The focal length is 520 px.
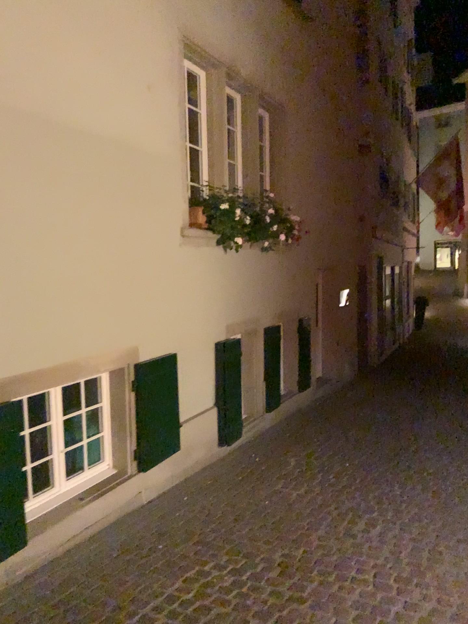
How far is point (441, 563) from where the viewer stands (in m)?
3.16

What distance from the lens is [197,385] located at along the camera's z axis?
491cm

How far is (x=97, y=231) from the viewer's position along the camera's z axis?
3.56 meters

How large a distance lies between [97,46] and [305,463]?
3.79m

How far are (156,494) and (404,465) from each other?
7.33ft

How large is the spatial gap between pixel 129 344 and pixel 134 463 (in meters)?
0.92

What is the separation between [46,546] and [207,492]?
55.3 inches

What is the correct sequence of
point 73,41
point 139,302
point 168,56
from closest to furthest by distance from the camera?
point 73,41 → point 139,302 → point 168,56

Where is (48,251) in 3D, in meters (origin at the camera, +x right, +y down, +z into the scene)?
(-1.12, -0.33, 3.15)

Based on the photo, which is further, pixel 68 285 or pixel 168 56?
pixel 168 56

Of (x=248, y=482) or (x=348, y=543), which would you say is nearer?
(x=348, y=543)

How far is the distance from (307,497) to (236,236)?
2313 millimetres

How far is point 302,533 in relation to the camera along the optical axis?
3479mm

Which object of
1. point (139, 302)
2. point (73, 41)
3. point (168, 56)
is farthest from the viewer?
point (168, 56)

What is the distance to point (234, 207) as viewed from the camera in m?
4.85

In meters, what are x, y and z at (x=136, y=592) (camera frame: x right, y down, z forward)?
(-0.52, 1.54, 2.78)

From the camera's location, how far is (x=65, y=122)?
128 inches

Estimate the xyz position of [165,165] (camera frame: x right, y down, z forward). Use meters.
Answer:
(-0.56, -1.15, 4.30)

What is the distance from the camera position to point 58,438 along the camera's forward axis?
3488mm

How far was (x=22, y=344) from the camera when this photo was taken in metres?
2.99

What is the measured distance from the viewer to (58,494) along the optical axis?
3432 millimetres

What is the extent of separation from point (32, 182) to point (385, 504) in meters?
3.34

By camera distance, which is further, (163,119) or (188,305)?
(188,305)
